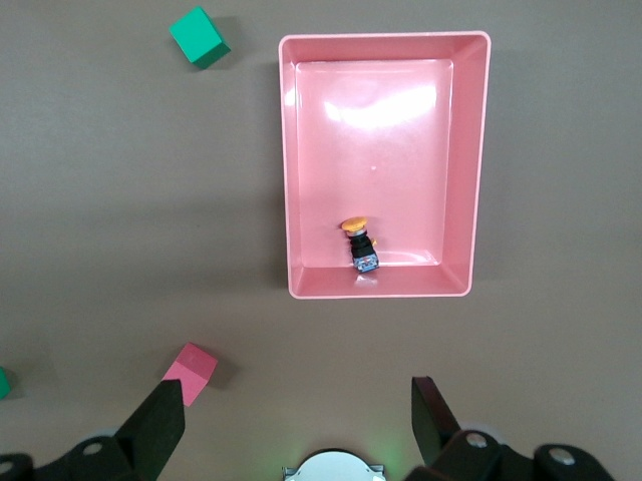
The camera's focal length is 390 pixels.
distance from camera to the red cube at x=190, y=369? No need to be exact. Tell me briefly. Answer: It's 597 millimetres away.
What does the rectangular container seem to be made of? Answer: Shiny, smooth plastic
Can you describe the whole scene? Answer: A pink rectangular tray sits on a plain grey surface with a small toy figure lying inside it. A few coloured blocks, green and pink, are scattered to the left. Black gripper parts and a rounded pale object show along the bottom edge.
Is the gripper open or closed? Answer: The gripper is open, with a wide gap between its two black fingers.
